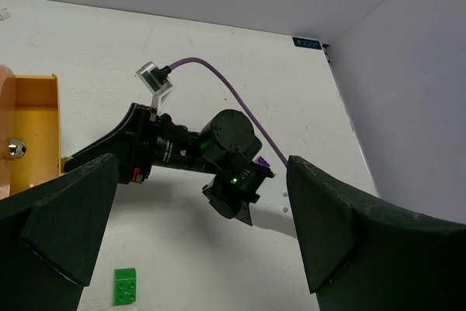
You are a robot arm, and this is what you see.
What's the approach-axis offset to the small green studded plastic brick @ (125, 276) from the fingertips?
37 mm
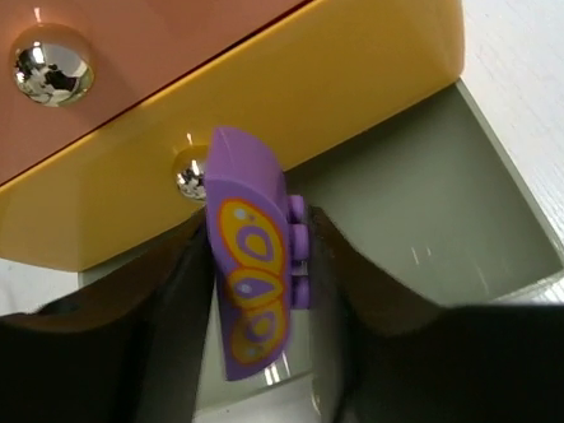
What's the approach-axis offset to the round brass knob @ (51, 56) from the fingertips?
25 mm
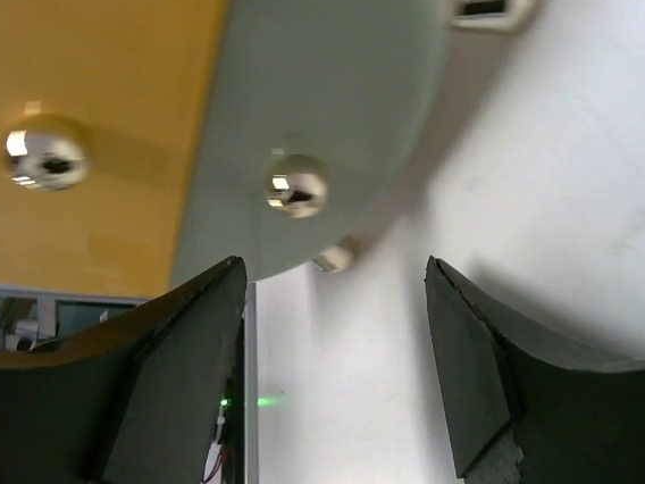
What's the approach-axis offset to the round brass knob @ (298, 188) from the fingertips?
27 mm
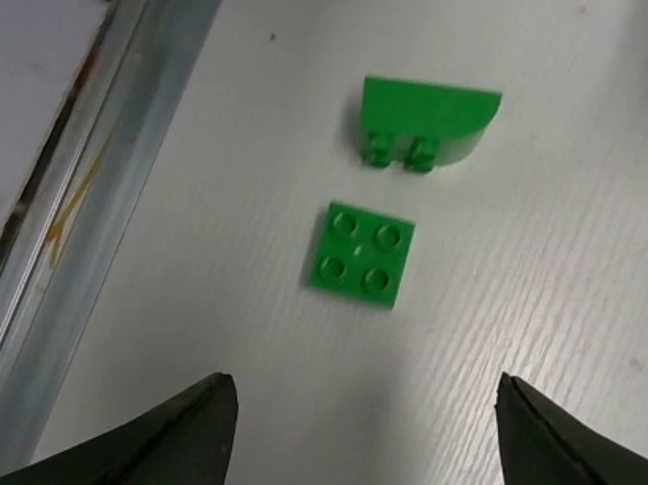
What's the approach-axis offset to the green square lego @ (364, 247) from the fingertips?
76 mm
